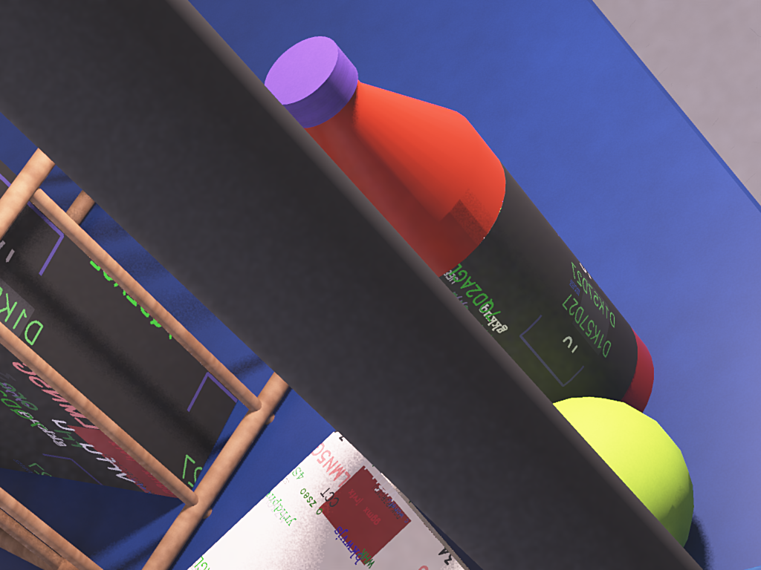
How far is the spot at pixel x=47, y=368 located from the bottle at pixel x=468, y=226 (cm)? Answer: 20.7
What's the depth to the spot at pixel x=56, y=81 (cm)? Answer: 36.5
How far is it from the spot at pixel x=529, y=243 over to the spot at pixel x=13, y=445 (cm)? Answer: 32.7
